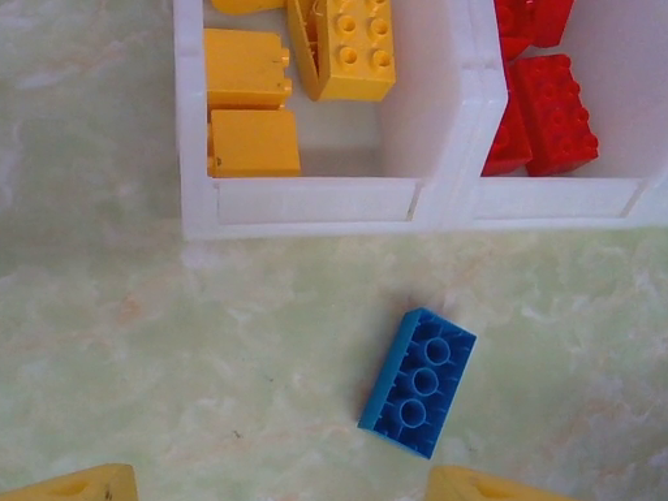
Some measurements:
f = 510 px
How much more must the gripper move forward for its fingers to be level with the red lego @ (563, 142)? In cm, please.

21.5

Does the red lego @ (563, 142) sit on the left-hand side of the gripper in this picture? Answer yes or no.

No.

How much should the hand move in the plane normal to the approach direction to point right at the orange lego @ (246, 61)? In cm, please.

left 1.8 / up 5.3

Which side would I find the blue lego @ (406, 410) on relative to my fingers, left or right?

right

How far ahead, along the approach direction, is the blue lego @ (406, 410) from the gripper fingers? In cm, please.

11.9

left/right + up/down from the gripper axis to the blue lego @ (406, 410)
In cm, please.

right 5.9 / down 9.3

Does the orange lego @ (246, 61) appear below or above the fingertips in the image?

Above.

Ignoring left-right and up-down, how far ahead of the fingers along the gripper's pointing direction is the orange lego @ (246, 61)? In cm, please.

19.1

